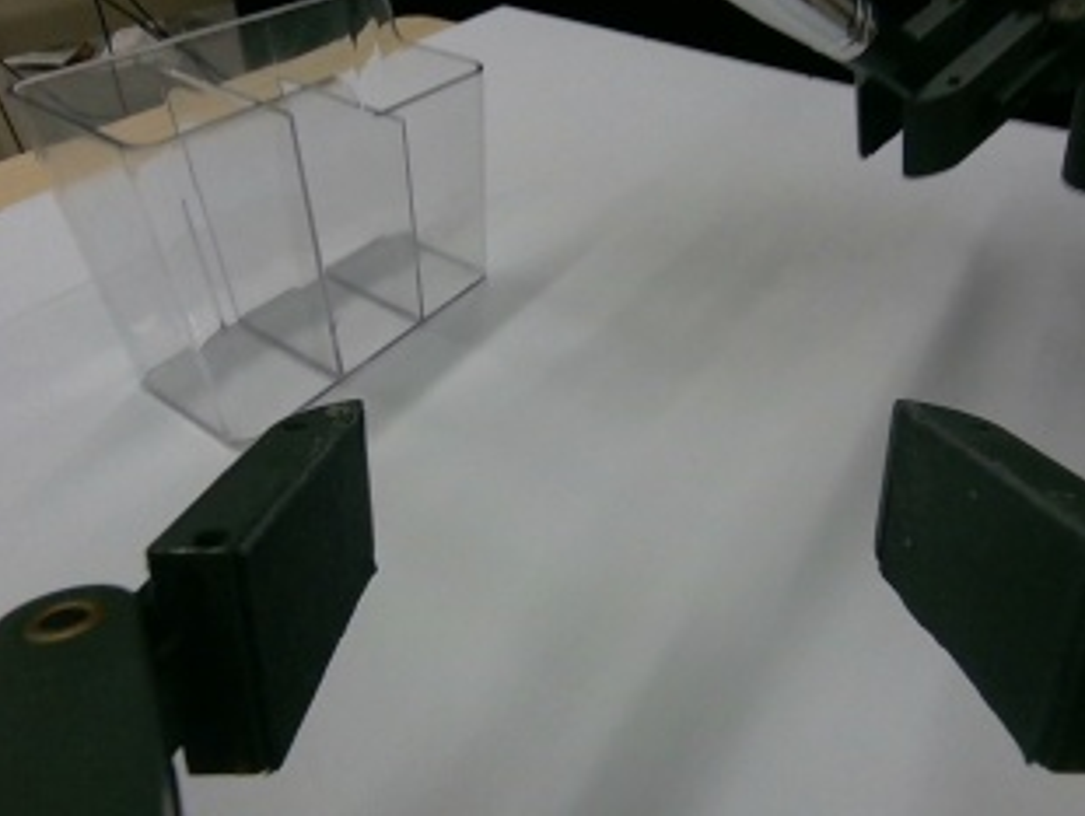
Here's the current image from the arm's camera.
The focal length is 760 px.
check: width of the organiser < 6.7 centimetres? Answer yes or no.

No.

